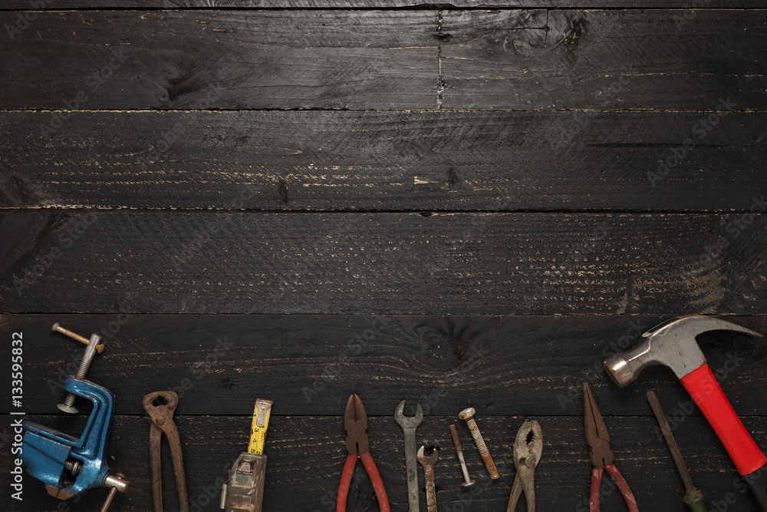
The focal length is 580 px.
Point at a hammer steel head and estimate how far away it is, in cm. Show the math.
Location: (667, 348)
Edges: (607, 372), (758, 332)
Span in the image = sqrt((758 - 607)**2 + (372 - 332)**2) = 156 px
Physical span ~ 13.2 cm
Depth = focal length * physical span / span in the image = 580 * 13.2 / 156 = 49.1 cm
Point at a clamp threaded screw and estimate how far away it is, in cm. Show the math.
Location: (83, 364)
Edges: (70, 414), (84, 338)
Span in the image = sqrt((84 - 70)**2 + (414 - 338)**2) = 77 px
Physical span ~ 6.7 cm
Depth = focal length * physical span / span in the image = 580 * 6.7 / 77 = 50.5 cm
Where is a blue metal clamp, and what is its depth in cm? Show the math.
Location: (69, 450)
Edges: (47, 490), (104, 388)
Span in the image = sqrt((104 - 47)**2 + (490 - 388)**2) = 117 px
Physical span ~ 9.9 cm
Depth = focal length * physical span / span in the image = 580 * 9.9 / 117 = 49.1 cm
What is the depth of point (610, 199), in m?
0.512
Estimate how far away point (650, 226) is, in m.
0.512
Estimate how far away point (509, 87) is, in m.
0.513
